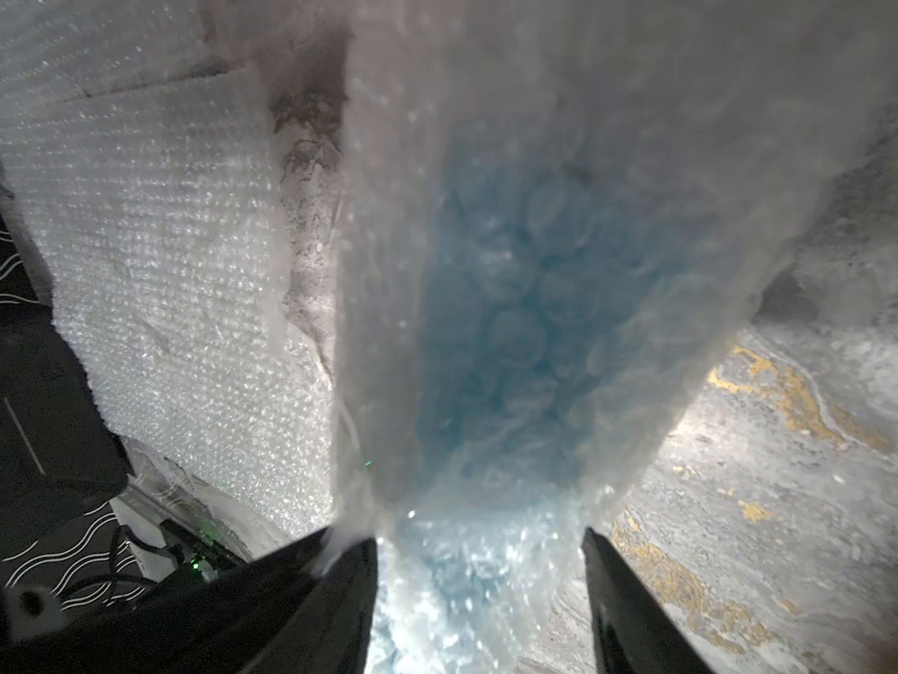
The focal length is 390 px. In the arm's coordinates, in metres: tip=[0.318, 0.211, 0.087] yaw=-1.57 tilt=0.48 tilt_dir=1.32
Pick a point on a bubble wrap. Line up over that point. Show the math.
Bubble wrap: at (143, 175)
Where the gripper would land: (573, 411)
Offset right in the picture ≈ -0.281 m
Offset up in the picture ≈ 0.088 m
Picture right, in the arm's axes = (cos(yaw), sin(yaw)) = (cos(-1.57), sin(-1.57)) = (0.001, -1.000)
Picture up, in the arm's axes = (-sin(yaw), cos(yaw)) = (1.000, 0.001)
Move = offset right × picture right + offset up × picture up = -0.281 × (0.001, -1.000) + 0.088 × (1.000, 0.001) = (0.088, 0.281) m
Target = tip + move = (0.318, 0.211) + (0.088, 0.281) = (0.406, 0.492) m
Length of the move = √(0.088² + 0.281²) = 0.294 m
Lined up to begin with (within 0.02 m)? 0.294 ≥ 0.02, so no
